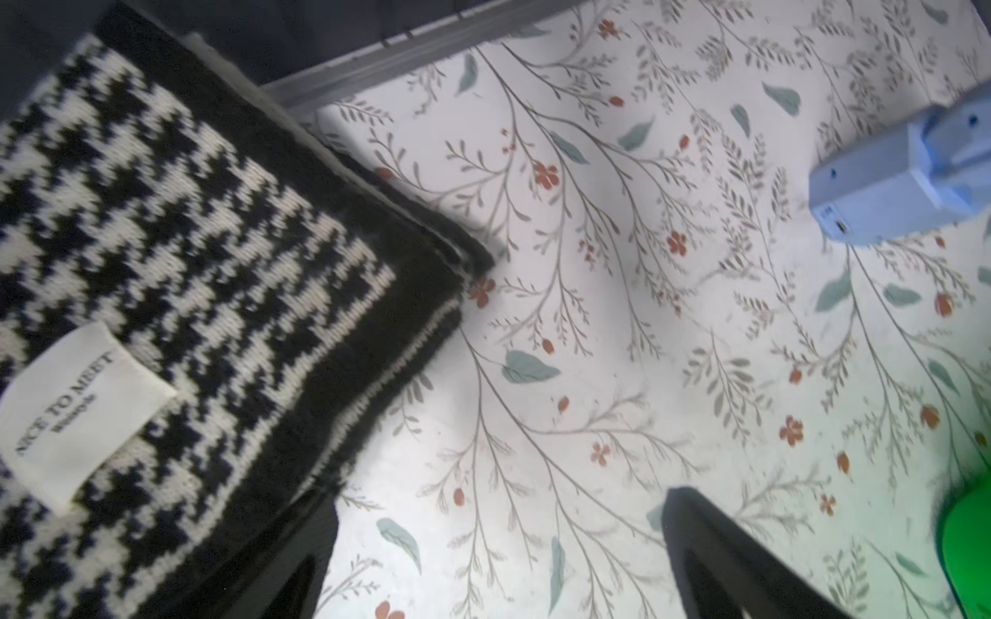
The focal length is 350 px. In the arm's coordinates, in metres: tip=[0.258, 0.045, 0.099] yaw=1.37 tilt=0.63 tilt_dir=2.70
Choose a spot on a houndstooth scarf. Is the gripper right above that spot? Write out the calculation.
Houndstooth scarf: pixel (160, 241)
Where the gripper would land: (466, 434)
Offset right in the image ≈ -0.120 m
Offset up in the image ≈ 0.078 m
Image right, in the arm's axes = (cos(yaw), sin(yaw)) = (cos(1.37), sin(1.37)) = (0.199, 0.980)
Image up, in the arm's axes = (-sin(yaw), cos(yaw)) = (-0.980, 0.199)
Move = offset right * image right + offset up * image up = -0.120 * (0.199, 0.980) + 0.078 * (-0.980, 0.199) = (-0.100, -0.102) m
Target = tip + move = (0.258, 0.045) + (-0.100, -0.102) = (0.158, -0.057) m
Distance to move = sqrt((-0.100)^2 + (-0.102)^2) = 0.143 m
Lined up (within 0.02 m)? 0.143 >= 0.02, so no
